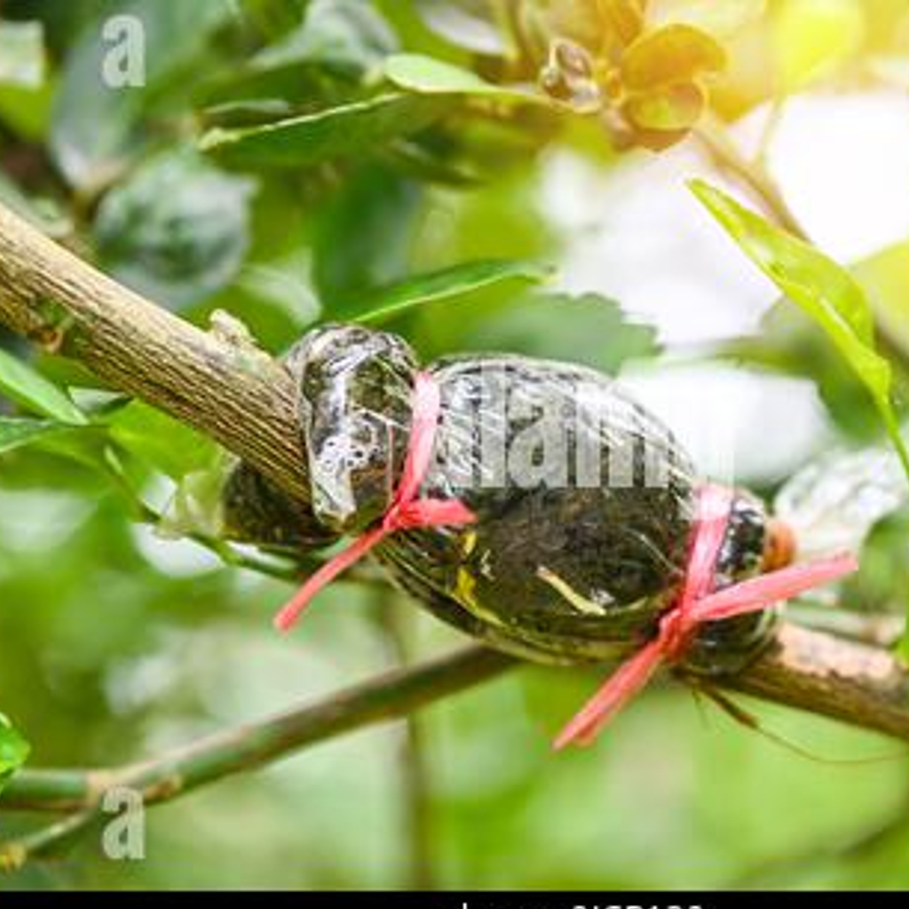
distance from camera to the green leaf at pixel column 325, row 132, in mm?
561

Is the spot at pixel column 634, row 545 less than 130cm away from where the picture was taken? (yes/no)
Yes

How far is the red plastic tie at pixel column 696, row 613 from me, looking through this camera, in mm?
531

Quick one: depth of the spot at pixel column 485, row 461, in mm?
514

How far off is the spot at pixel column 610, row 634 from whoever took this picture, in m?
0.530

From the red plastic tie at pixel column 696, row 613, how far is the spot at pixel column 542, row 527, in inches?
1.4

